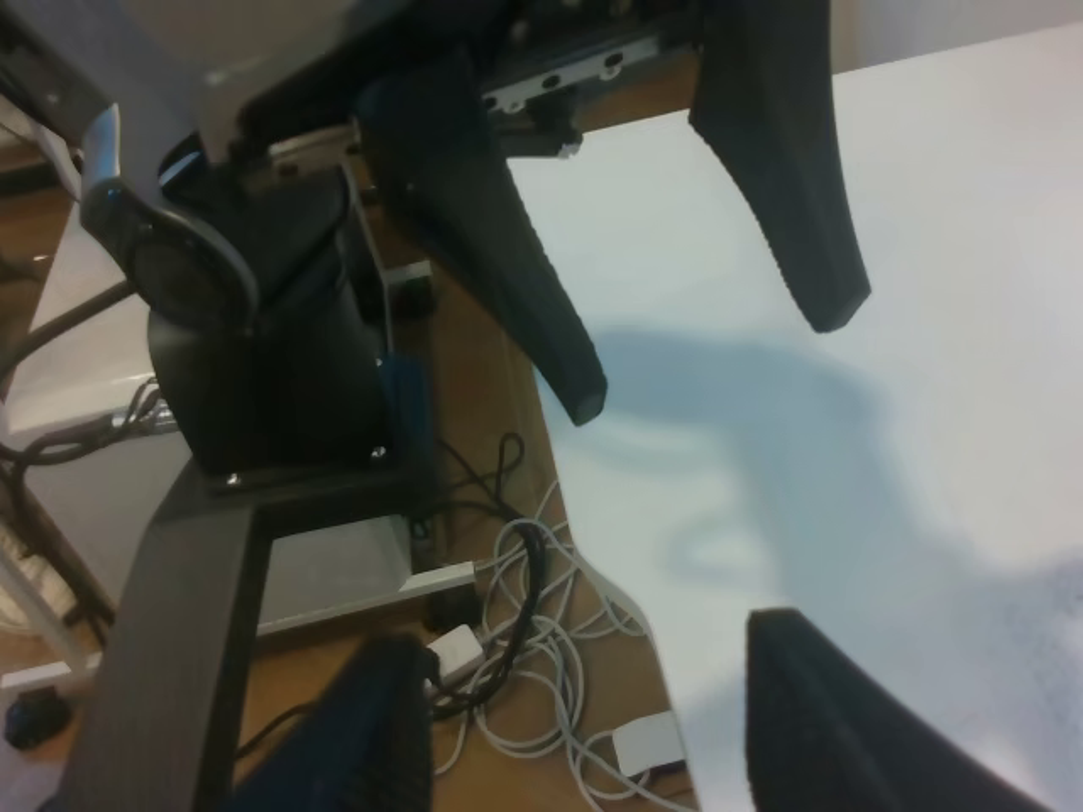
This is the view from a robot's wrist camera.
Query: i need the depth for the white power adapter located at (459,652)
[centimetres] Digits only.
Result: 141.5
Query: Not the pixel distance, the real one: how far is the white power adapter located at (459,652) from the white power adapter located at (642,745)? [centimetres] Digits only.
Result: 32.1
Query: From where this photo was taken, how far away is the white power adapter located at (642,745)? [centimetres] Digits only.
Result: 120.0
